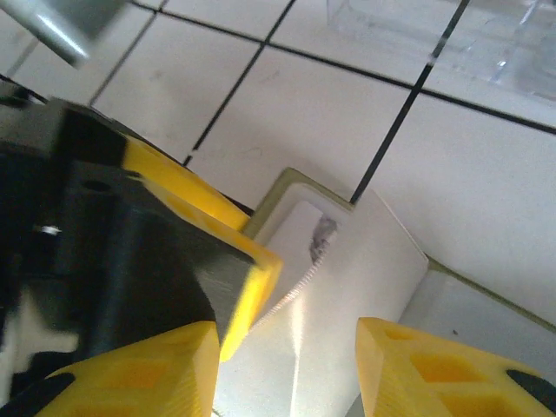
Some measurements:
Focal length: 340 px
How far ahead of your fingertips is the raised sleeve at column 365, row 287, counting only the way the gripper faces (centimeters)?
around 4.8 cm
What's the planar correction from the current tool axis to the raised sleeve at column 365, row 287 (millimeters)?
right: 35 mm; down: 21 mm
